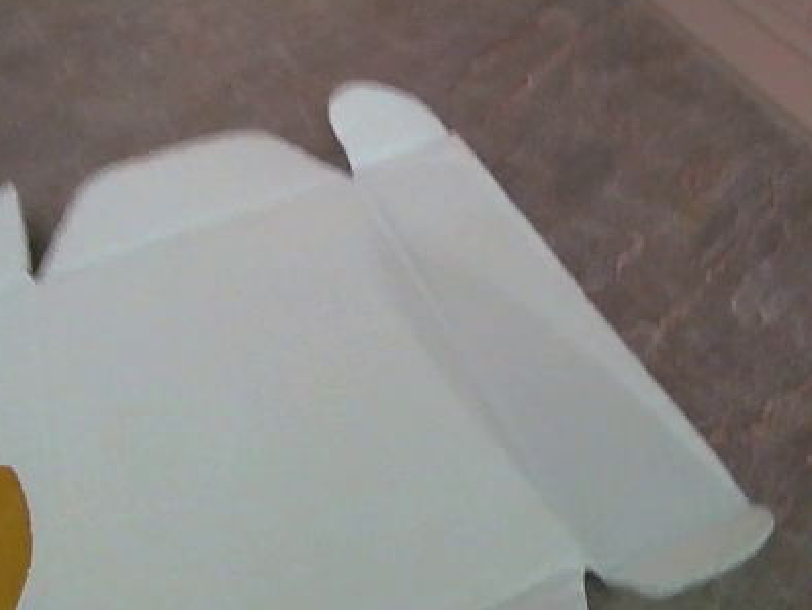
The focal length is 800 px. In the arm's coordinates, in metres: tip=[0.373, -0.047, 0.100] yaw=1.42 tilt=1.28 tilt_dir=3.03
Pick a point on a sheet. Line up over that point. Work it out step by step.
Sheet: at (228, 428)
Spot straight below the gripper: below the picture
Error right in the picture ~ -0.062 m
Error up in the picture ~ 0.065 m
Picture right, in the arm's axes = (cos(yaw), sin(yaw)) = (cos(1.42), sin(1.42)) = (0.150, 0.989)
Picture up, in the arm's axes = (-sin(yaw), cos(yaw)) = (-0.989, 0.150)
Move = error right * picture right + error up * picture up = -0.062 * (0.150, 0.989) + 0.065 * (-0.989, 0.150) = (-0.074, -0.052) m
New position = tip + move = (0.373, -0.047) + (-0.074, -0.052) = (0.299, -0.099) m
Distance to move = sqrt((-0.074)**2 + (-0.052)**2) = 0.090 m
Lined up already (within 0.02 m)? 0.090 >= 0.02, so no
